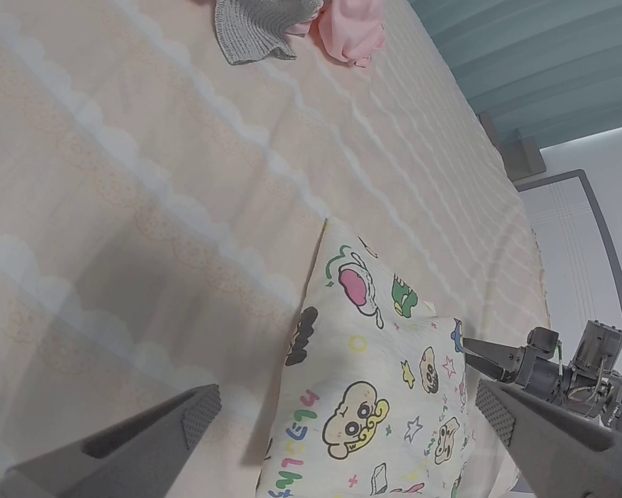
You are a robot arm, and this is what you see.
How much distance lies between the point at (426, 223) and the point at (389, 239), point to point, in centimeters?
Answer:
about 11.3 cm
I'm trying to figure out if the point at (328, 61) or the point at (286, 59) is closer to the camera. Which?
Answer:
the point at (286, 59)
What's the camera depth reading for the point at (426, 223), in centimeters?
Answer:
about 36.9 cm
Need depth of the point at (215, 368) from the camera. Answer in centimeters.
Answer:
about 14.3 cm
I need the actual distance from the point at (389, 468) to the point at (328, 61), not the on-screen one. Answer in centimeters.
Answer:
about 39.5 cm
